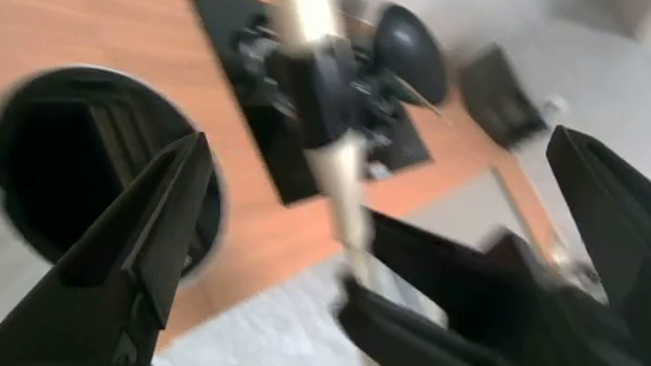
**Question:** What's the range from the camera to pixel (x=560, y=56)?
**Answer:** It's roughly 149 cm from the lens.

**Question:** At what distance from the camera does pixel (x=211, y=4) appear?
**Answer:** Roughly 77 cm.

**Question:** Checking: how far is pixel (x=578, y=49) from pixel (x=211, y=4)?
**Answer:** 127 cm

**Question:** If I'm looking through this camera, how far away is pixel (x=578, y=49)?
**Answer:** I'd say 146 cm.

